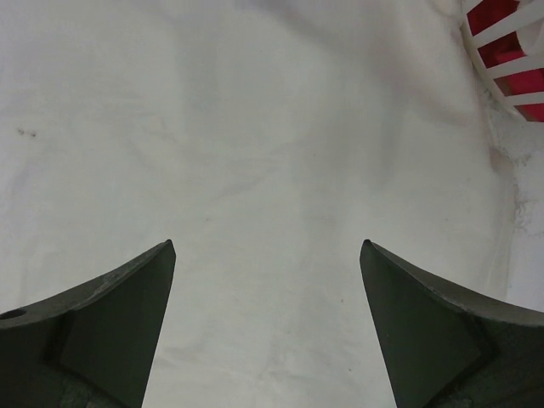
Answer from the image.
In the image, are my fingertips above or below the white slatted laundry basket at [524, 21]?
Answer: below
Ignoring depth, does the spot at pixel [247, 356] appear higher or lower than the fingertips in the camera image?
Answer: lower
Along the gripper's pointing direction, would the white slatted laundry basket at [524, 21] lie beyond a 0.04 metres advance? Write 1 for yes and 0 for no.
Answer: 1
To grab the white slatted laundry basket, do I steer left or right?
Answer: right
